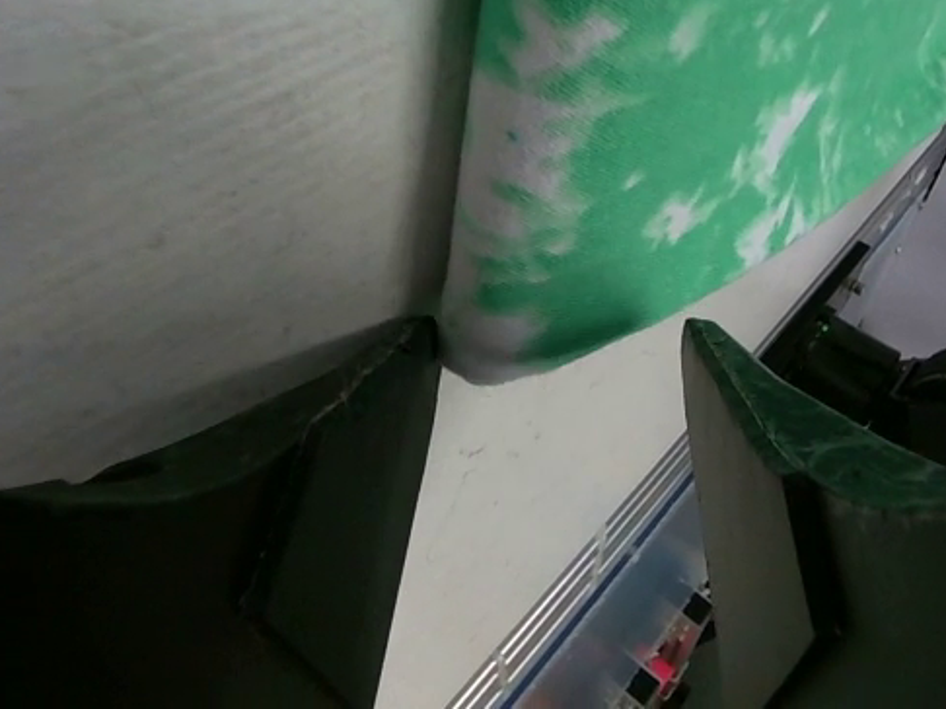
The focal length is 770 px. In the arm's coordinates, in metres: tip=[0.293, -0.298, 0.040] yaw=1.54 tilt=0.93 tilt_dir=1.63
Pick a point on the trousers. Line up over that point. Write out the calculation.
Trousers: at (754, 30)
Going straight down, the gripper lands at: (555, 335)
Gap right in the picture: about 0.054 m
Gap up in the picture: about 0.044 m
Picture right, in the arm's axes = (cos(yaw), sin(yaw)) = (cos(1.54), sin(1.54)) = (0.031, 1.000)
Picture up, in the arm's axes = (-sin(yaw), cos(yaw)) = (-1.000, 0.031)
Move = gap right * picture right + gap up * picture up = 0.054 * (0.031, 1.000) + 0.044 * (-1.000, 0.031) = (-0.042, 0.055) m
Target = tip + move = (0.293, -0.298) + (-0.042, 0.055) = (0.251, -0.243) m
Distance to move = sqrt((-0.042)^2 + 0.055^2) = 0.069 m
Lined up to begin with (within 0.02 m)? 0.069 >= 0.02, so no
